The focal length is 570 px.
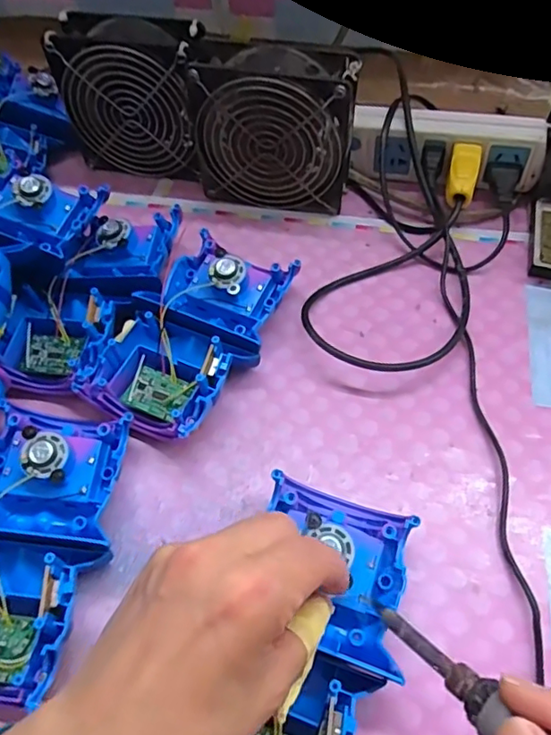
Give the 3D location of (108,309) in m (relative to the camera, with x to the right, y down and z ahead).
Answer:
(-0.114, -0.039, 0.390)

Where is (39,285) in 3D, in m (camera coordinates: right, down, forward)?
(-0.168, -0.058, 0.407)

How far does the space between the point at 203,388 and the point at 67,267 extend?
0.146 meters

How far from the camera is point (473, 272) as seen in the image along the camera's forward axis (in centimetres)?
43.9

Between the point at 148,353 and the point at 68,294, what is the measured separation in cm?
7.7

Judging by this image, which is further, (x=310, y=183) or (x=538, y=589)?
(x=310, y=183)

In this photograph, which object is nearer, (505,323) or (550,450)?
(550,450)

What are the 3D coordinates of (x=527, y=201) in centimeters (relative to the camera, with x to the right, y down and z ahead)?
(21.0, -13.8, 47.6)

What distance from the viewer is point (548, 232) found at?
1.460 ft

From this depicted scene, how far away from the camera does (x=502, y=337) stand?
0.407 metres

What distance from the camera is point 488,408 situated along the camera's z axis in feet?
1.231

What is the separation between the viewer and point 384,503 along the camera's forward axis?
344mm

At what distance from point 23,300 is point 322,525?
265 mm

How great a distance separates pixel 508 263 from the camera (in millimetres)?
444

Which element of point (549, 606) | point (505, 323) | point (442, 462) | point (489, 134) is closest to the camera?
point (549, 606)

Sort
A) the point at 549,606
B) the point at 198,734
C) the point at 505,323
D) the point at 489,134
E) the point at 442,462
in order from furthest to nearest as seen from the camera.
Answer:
1. the point at 489,134
2. the point at 505,323
3. the point at 442,462
4. the point at 549,606
5. the point at 198,734

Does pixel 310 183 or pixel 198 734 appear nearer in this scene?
pixel 198 734

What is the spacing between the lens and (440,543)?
330 millimetres

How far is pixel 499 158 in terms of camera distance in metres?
0.462

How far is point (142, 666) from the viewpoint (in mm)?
192

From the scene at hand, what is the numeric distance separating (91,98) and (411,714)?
1.583 feet

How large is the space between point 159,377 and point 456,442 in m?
0.196

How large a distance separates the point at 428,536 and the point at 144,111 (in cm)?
38.8
